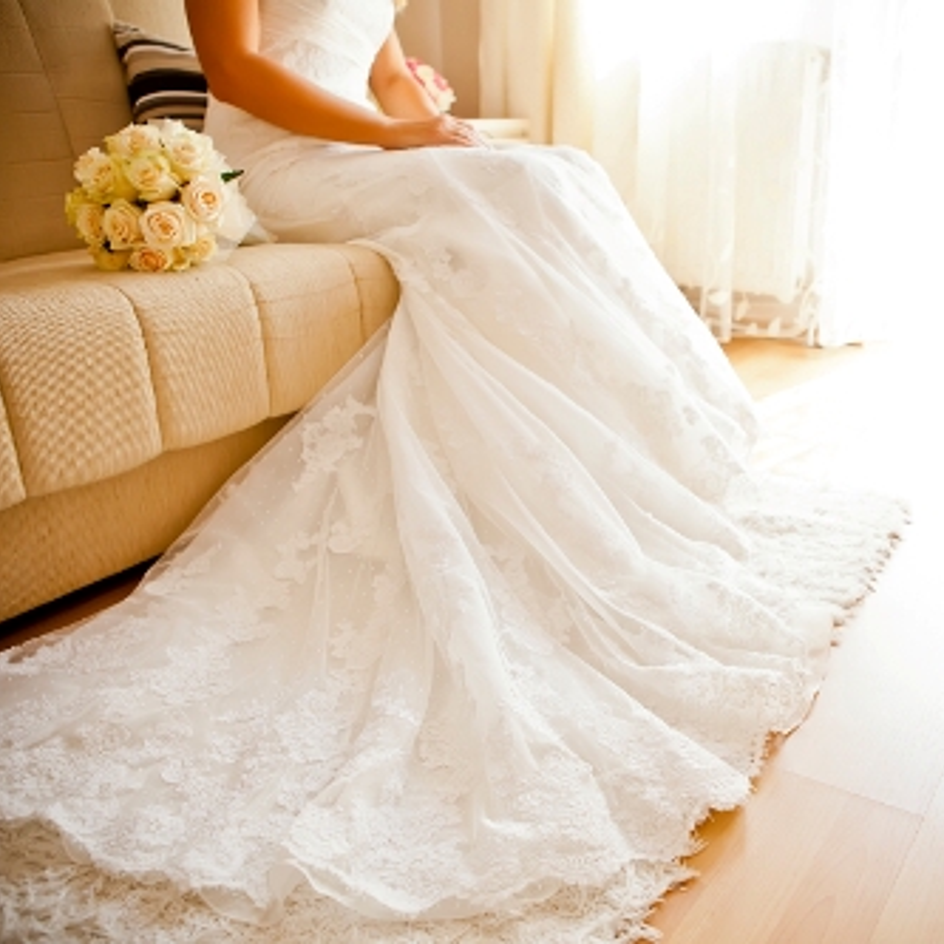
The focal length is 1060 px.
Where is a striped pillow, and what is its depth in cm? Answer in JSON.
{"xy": [163, 77], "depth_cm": 178.0}
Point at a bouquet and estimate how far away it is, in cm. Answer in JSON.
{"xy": [157, 199], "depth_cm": 138.5}
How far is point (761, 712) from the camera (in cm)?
119.1
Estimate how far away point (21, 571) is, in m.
1.28
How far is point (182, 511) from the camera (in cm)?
143.3
